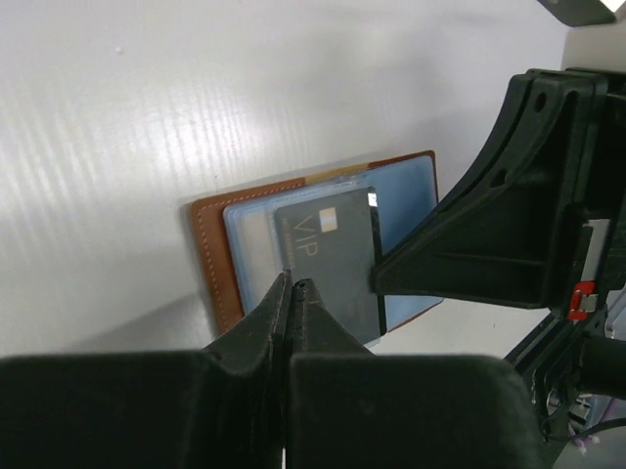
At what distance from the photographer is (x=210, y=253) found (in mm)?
166

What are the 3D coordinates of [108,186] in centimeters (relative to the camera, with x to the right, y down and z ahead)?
(-7.8, -2.0, 14.3)

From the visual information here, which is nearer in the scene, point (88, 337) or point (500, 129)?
point (88, 337)

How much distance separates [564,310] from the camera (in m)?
0.165

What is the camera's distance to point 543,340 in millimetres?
393

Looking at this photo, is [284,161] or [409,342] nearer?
[284,161]

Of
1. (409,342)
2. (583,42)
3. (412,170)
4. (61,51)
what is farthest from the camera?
(409,342)

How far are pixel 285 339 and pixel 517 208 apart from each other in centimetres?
13.3

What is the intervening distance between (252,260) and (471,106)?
226mm

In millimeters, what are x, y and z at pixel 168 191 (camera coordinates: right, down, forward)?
(-60, -19, 157)

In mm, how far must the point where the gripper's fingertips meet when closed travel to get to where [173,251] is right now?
55

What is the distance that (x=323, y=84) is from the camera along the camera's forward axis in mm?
205

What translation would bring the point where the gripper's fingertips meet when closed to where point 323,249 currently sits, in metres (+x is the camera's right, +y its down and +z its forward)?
(0.010, -0.014, 0.036)

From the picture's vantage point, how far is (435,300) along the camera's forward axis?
24.7 centimetres

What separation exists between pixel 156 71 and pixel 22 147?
0.185 feet

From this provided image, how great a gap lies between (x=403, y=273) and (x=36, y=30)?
17.8 cm

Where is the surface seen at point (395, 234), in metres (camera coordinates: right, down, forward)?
(0.044, -0.002, 0.211)

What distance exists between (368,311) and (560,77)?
13.4cm

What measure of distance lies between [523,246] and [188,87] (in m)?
0.165

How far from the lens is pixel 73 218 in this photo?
5.38 inches

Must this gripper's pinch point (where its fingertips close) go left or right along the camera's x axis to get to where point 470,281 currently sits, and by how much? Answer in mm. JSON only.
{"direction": "right", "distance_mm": 83}

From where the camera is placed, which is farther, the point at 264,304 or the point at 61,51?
the point at 61,51

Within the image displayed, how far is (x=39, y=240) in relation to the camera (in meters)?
0.131

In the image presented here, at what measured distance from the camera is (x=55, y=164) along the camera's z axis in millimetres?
133

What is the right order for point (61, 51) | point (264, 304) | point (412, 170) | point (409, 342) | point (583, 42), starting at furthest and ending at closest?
point (409, 342)
point (412, 170)
point (583, 42)
point (61, 51)
point (264, 304)

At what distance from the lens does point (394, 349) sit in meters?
0.246

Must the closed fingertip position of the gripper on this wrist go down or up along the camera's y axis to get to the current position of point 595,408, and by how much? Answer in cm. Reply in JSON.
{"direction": "down", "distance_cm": 19.7}
